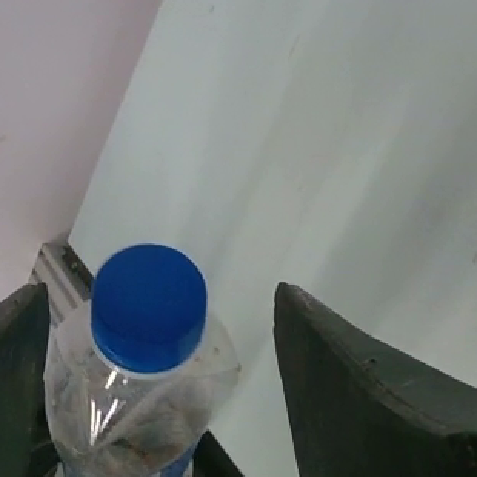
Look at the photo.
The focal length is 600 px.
### Turn the image a quarter turn counterclockwise. Which of the cap seen at x=150, y=290 or the bottle seen at x=143, y=366 would then be further left?
The cap.

### In a Cartesian frame with y pointing up over the image, would subtracting the y of the cap seen at x=150, y=290 from the y of the bottle seen at x=143, y=366 give a negative or positive number?
Negative.

